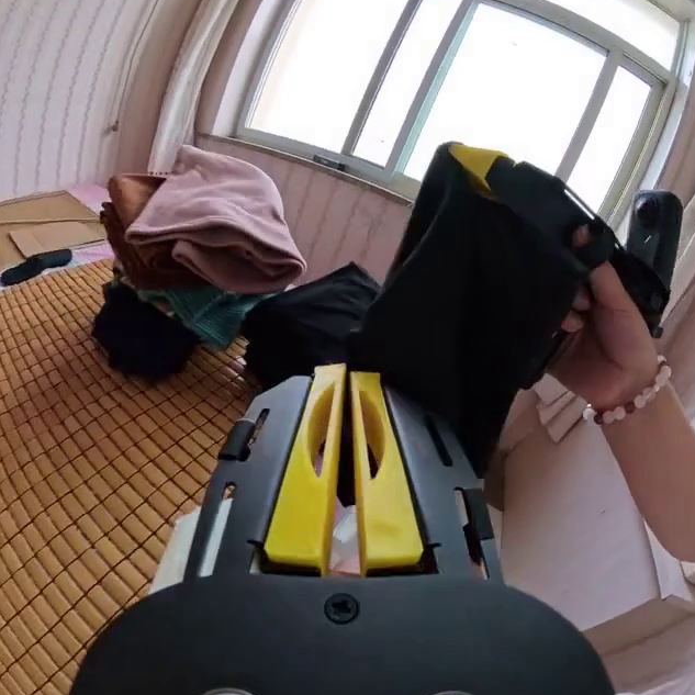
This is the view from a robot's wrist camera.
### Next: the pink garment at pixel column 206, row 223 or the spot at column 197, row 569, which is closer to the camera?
I'd say the spot at column 197, row 569.

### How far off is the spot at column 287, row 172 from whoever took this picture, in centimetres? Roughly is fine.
The camera is 169 cm from the spot at column 287, row 172.

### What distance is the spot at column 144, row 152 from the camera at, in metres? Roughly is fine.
It's roughly 1.73 m from the lens.

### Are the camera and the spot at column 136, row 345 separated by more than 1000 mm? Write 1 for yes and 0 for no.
0

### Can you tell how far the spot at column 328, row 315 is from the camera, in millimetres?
That's 633 mm.

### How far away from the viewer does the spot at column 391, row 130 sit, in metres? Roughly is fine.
About 1.53 m.

